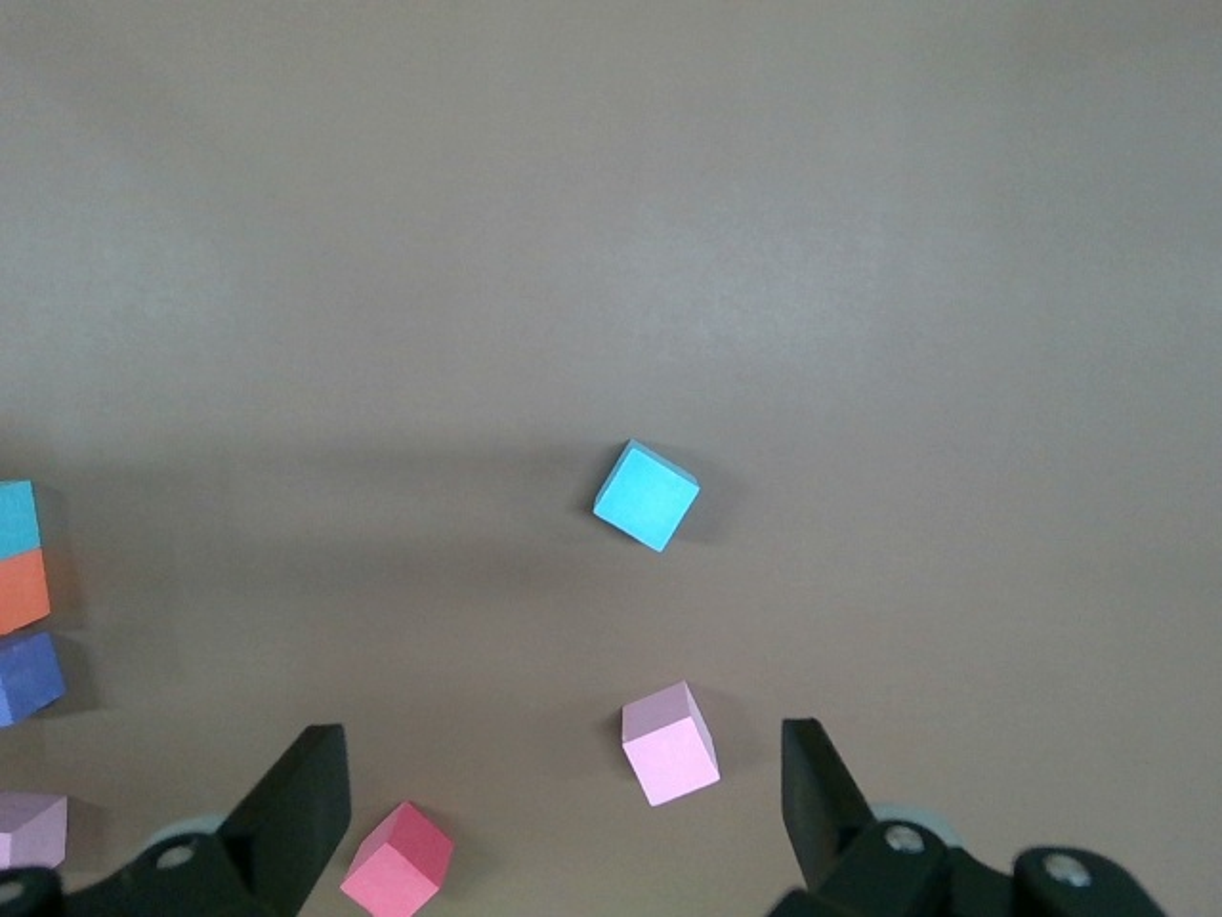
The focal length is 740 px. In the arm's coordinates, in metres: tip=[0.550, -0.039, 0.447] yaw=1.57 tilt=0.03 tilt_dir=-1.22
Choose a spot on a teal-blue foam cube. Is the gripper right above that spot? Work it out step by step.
Teal-blue foam cube: at (646, 495)
Spot straight below the gripper: (613, 471)
Error right in the image ≈ 0.024 m
Error up in the image ≈ -0.017 m
Image right, in the arm's axes = (cos(yaw), sin(yaw)) = (cos(1.57), sin(1.57)) = (0.001, 1.000)
Image up, in the arm's axes = (-sin(yaw), cos(yaw)) = (-1.000, 0.001)
Move = error right * image right + error up * image up = 0.024 * (0.001, 1.000) + (-0.017) * (-1.000, 0.001) = (0.017, 0.024) m
Goal = tip + move = (0.550, -0.039) + (0.017, 0.024) = (0.567, -0.015) m
Length of the move = sqrt(0.017^2 + 0.024^2) = 0.029 m
Lined up (within 0.02 m)? 0.029 >= 0.02, so no
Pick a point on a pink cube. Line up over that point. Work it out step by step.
Pink cube: at (669, 744)
Spot straight below the gripper: (613, 471)
Error right in the image ≈ 0.040 m
Error up in the image ≈ -0.215 m
Image right, in the arm's axes = (cos(yaw), sin(yaw)) = (cos(1.57), sin(1.57)) = (0.001, 1.000)
Image up, in the arm's axes = (-sin(yaw), cos(yaw)) = (-1.000, 0.001)
Move = error right * image right + error up * image up = 0.040 * (0.001, 1.000) + (-0.215) * (-1.000, 0.001) = (0.215, 0.040) m
Goal = tip + move = (0.550, -0.039) + (0.215, 0.040) = (0.765, 0.001) m
Length of the move = sqrt(0.215^2 + 0.040^2) = 0.219 m
Lined up to begin with (within 0.02 m)? 0.219 >= 0.02, so no
